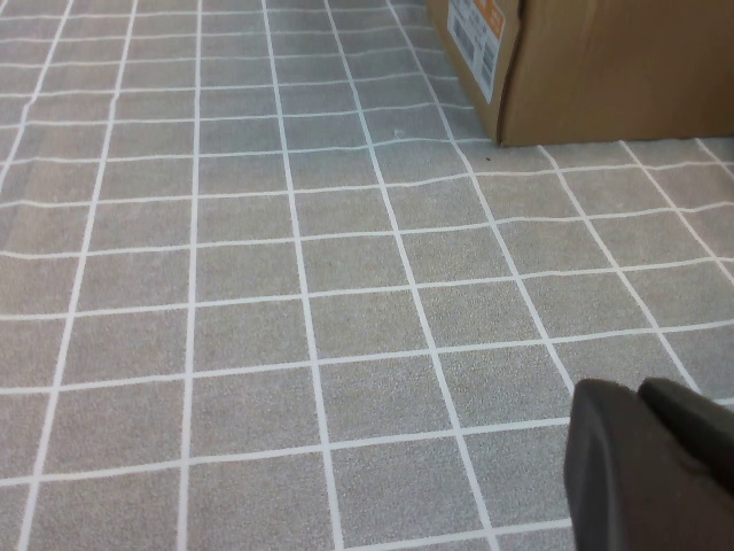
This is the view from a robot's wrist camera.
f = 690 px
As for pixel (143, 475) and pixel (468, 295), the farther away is pixel (468, 295).
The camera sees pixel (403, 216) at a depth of 34.9 cm.
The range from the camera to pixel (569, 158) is 39.0 cm.
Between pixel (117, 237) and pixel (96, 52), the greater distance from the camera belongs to pixel (96, 52).
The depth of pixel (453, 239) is 33.6 cm.
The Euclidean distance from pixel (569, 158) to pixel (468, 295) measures 13.1 cm.
